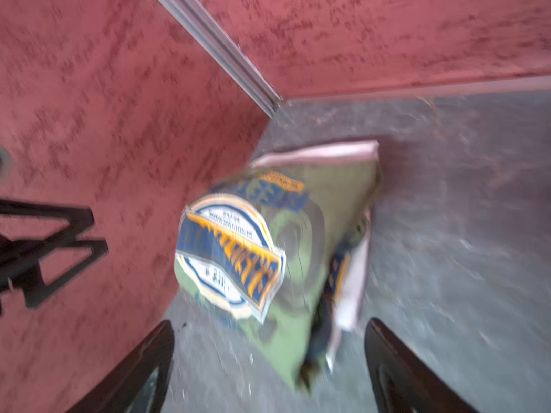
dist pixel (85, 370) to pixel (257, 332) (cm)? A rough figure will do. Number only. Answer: 48
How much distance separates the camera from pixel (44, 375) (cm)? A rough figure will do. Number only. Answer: 42
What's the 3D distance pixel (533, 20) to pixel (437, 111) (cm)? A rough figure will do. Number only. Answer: 9
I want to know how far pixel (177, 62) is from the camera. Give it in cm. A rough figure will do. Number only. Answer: 42
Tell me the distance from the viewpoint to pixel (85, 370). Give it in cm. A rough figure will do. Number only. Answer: 46
